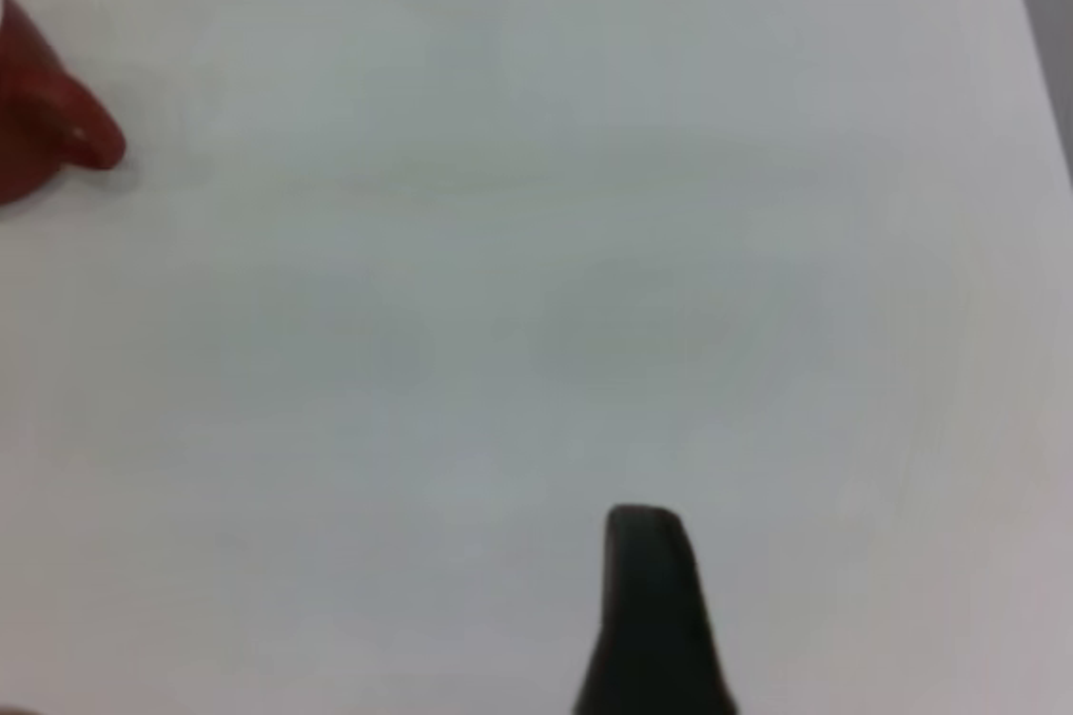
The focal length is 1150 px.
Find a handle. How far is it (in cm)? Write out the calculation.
Pixel: (56, 105)
Edge pixels: (27, 72), (113, 164)
Apparent size = √((113 - 27)² + (164 - 72)²) = 126 px
Physical size ≈ 5.9 cm
Distance from the camera = focal length × physical size / apparent size = 1150 × 5.9 / 126 = 53.8 cm
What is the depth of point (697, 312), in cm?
52.9
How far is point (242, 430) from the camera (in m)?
0.51
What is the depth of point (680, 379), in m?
0.51
